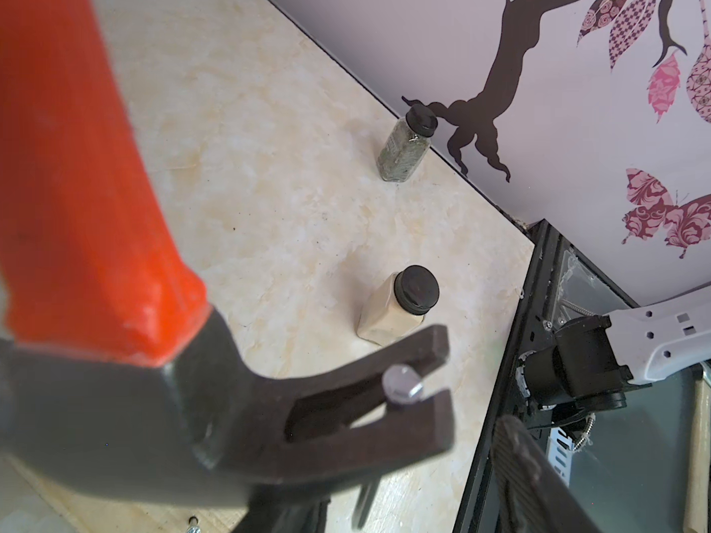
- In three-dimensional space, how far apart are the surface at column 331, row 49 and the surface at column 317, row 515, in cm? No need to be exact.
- 73 cm
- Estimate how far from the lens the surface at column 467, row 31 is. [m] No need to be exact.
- 0.50 m
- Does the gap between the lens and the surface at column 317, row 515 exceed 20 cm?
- nope
